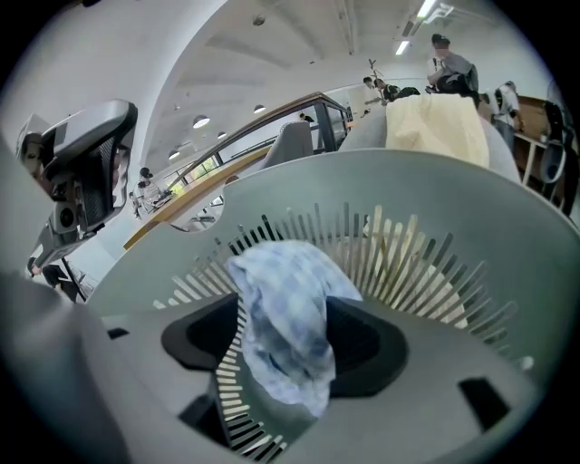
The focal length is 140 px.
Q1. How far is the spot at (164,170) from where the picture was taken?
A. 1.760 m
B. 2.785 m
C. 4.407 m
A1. C.

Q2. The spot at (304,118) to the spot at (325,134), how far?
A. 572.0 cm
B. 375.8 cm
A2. A.

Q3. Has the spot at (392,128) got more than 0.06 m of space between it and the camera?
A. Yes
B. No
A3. A.

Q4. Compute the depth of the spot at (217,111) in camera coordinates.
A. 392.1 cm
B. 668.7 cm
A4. A.

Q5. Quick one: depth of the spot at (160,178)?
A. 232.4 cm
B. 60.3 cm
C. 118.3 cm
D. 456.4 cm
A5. D.

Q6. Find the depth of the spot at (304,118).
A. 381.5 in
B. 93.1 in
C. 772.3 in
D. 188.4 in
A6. D.

